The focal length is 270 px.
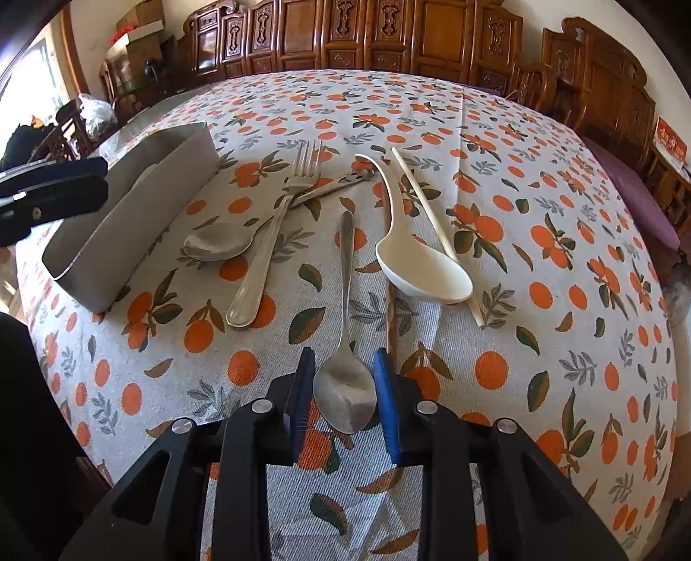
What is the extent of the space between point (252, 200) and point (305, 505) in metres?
0.217

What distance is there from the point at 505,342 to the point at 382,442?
3.45 inches

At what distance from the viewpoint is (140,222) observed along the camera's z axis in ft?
0.541

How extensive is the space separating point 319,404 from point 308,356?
0.025 meters

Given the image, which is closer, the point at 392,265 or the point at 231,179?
the point at 392,265

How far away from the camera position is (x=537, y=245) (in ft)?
0.551

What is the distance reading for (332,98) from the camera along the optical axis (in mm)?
349

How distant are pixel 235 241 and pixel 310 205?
0.206ft

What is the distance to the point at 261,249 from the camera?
0.173m

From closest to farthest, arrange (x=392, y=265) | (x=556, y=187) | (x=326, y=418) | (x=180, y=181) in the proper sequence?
(x=326, y=418), (x=392, y=265), (x=180, y=181), (x=556, y=187)

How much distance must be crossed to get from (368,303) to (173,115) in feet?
2.241

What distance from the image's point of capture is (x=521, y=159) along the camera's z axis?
0.799 feet

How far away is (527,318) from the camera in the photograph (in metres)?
0.137

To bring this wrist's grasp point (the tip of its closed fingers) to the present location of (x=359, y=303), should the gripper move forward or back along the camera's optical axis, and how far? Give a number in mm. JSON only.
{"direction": "forward", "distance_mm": 20}

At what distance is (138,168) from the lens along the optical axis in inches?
8.97

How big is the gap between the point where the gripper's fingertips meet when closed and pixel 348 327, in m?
0.021

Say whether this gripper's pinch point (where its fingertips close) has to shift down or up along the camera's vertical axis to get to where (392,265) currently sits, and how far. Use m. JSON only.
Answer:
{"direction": "up", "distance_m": 0.050}

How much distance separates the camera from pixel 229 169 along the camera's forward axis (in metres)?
0.239

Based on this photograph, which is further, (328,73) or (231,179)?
(328,73)

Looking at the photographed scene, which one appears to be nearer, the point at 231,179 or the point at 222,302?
the point at 222,302

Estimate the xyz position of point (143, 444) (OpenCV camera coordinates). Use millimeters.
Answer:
(-118, 90, 103)

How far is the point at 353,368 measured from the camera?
0.414 ft

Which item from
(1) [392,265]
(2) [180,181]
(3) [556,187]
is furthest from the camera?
(3) [556,187]

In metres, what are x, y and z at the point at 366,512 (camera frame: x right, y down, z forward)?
(0.010, 0.101, 0.090)

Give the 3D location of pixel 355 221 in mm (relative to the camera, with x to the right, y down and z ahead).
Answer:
(8, -49, 184)

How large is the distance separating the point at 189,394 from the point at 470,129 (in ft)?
1.340

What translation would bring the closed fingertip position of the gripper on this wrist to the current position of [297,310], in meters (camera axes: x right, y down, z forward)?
(-0.027, -0.026, 0.019)
